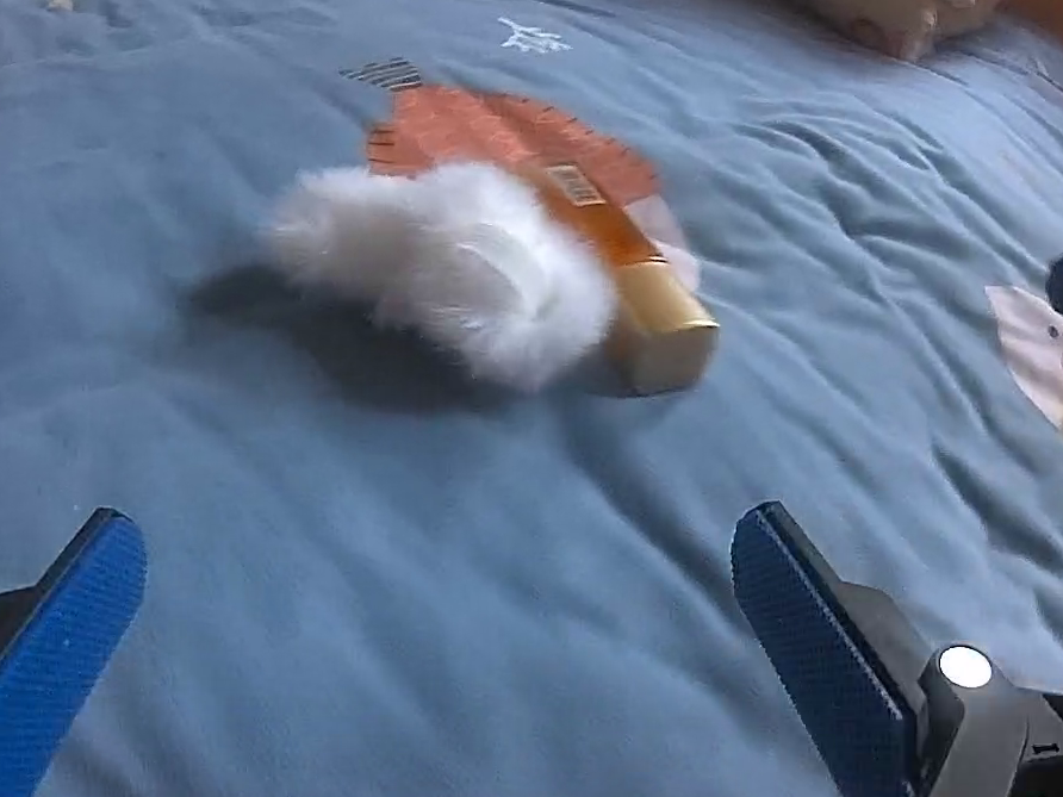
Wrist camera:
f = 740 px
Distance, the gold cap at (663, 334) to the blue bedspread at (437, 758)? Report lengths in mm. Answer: Best guess: 144 millimeters.
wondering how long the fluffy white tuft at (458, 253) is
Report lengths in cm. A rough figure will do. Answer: Maybe 12 centimeters.
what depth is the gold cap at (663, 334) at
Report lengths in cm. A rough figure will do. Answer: It's about 23 centimeters away.
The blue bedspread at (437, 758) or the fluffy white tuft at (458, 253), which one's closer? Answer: the blue bedspread
